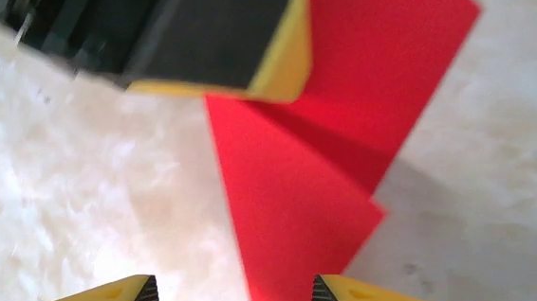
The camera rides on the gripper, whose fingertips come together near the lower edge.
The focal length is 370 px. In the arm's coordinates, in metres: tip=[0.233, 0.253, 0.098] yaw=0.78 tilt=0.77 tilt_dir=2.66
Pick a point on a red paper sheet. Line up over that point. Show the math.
Red paper sheet: pixel (392, 21)
Spot straight below the gripper: (286, 277)
Offset right in the image ≈ 0.059 m
Offset up in the image ≈ 0.121 m
Image right, in the arm's axes = (cos(yaw), sin(yaw)) = (cos(0.78), sin(0.78)) = (0.711, 0.703)
Image up, in the arm's axes = (-sin(yaw), cos(yaw)) = (-0.703, 0.711)
Move = offset right * image right + offset up * image up = 0.059 * (0.711, 0.703) + 0.121 * (-0.703, 0.711) = (-0.043, 0.128) m
New position = tip + move = (0.233, 0.253) + (-0.043, 0.128) = (0.190, 0.381) m
Length of the move = sqrt((-0.043)^2 + 0.128^2) = 0.135 m
Lined up before moving (within 0.02 m)? 0.135 >= 0.02, so no
